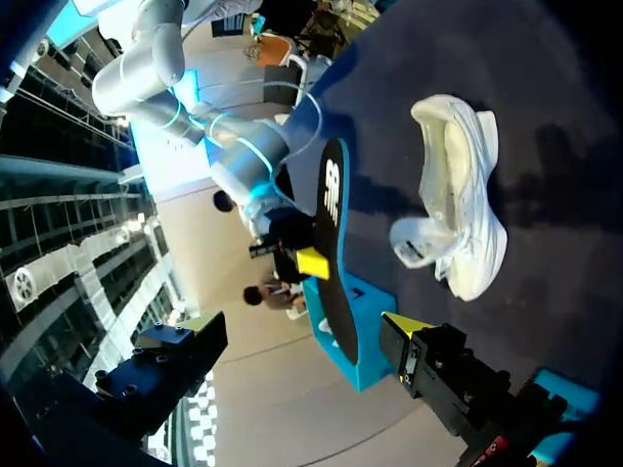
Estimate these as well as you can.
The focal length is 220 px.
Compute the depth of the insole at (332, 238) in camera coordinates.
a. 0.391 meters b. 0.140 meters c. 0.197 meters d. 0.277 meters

c

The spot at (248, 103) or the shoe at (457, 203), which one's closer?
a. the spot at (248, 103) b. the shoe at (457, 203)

b

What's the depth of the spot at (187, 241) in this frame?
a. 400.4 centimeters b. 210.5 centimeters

b

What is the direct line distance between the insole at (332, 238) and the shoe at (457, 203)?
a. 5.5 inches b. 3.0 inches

a

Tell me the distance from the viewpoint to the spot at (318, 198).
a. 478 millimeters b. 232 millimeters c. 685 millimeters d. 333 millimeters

b

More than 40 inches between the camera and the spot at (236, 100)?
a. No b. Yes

b

